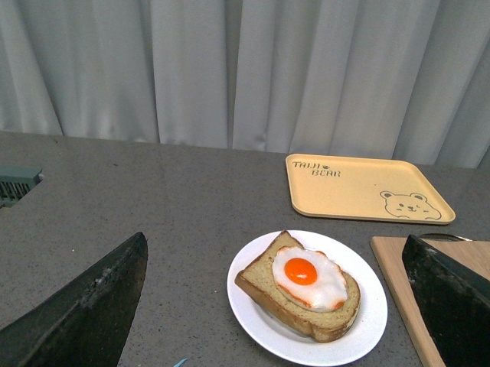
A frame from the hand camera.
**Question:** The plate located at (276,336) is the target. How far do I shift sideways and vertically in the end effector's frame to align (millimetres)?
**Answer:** 25 mm right / 241 mm down.

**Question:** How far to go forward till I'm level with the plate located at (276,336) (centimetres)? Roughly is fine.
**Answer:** About 13 cm.

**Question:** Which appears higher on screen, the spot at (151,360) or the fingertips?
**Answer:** The fingertips.

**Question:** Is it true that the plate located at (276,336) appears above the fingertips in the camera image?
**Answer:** No.

